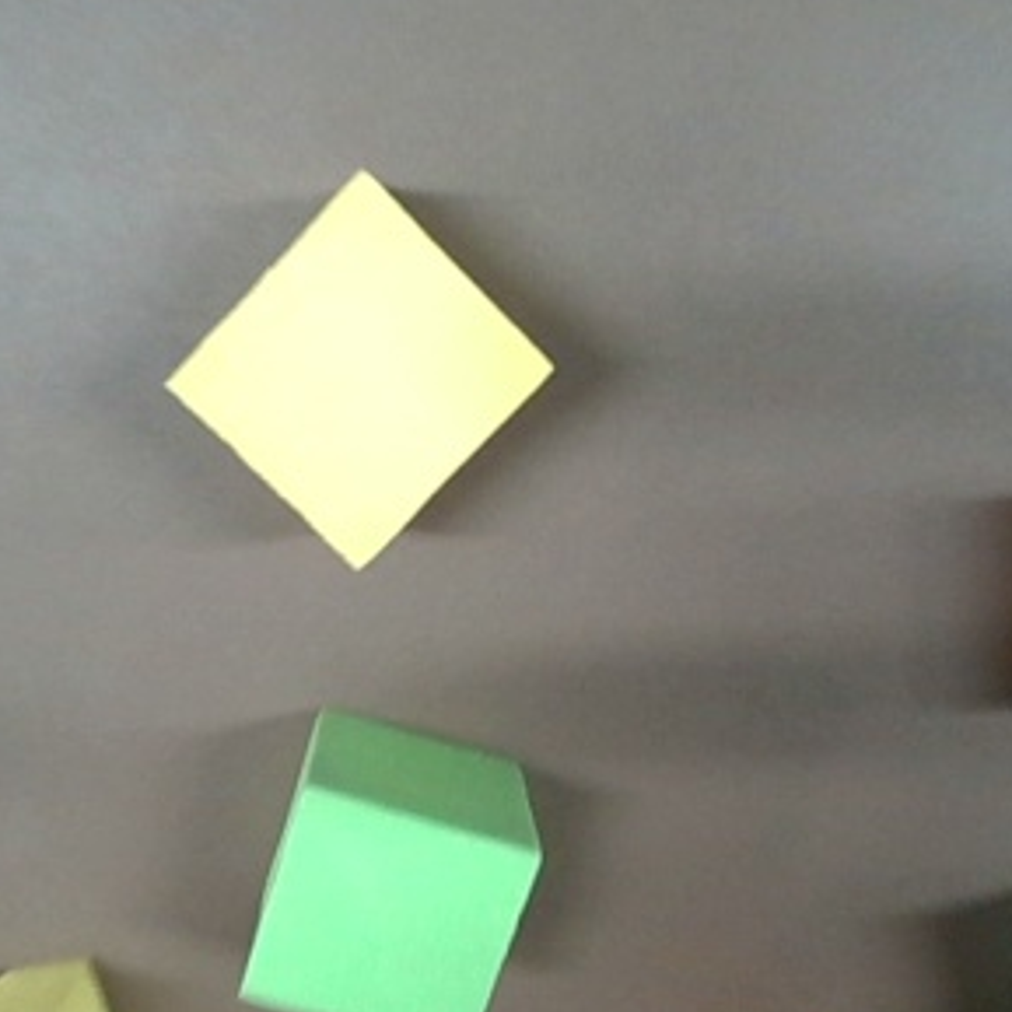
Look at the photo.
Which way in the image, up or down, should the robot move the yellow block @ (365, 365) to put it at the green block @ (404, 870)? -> down
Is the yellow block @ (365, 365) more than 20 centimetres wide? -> no
